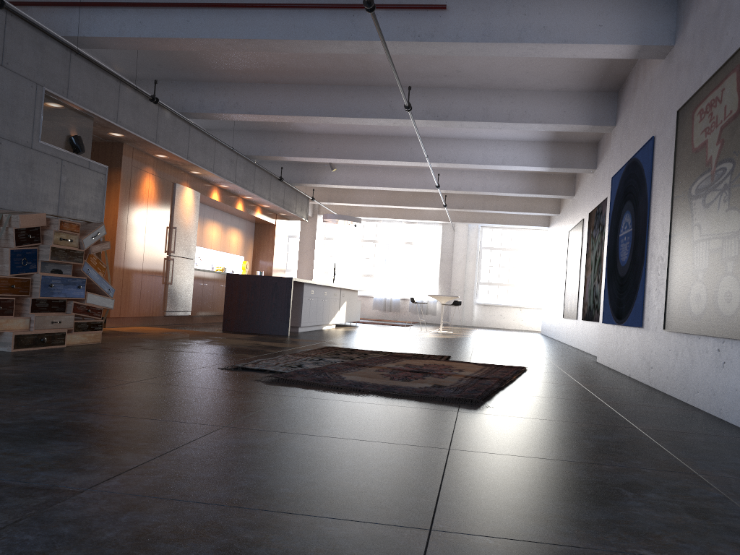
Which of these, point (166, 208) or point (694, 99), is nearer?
point (694, 99)

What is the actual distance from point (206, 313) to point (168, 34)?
252 inches

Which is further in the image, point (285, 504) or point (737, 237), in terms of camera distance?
point (737, 237)

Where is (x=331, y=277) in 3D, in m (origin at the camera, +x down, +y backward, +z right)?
(-0.47, -22.08, -2.27)

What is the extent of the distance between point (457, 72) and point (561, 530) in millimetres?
8042

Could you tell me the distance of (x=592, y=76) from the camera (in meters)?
8.84

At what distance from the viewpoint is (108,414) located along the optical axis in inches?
127

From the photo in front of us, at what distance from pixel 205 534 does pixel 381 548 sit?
1.58 ft

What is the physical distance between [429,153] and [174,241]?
5.10m

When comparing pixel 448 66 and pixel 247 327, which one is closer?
pixel 448 66

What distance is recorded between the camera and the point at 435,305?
2373cm

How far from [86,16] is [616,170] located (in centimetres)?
704

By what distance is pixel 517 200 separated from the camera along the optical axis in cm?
1810

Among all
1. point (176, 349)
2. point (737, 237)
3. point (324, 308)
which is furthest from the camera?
point (324, 308)

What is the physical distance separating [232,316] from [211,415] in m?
7.45

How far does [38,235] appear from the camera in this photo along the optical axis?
602 centimetres

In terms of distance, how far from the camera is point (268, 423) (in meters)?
3.27

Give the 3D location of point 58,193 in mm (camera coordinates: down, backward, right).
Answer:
(-1117, -7281, -3851)

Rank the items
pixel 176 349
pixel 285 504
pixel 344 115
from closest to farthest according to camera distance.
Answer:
pixel 285 504 → pixel 176 349 → pixel 344 115

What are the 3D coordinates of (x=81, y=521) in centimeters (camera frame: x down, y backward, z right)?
(63, -177, -87)

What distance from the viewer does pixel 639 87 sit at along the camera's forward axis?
26.0ft

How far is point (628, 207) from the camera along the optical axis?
8.07m

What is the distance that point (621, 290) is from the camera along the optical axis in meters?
8.16
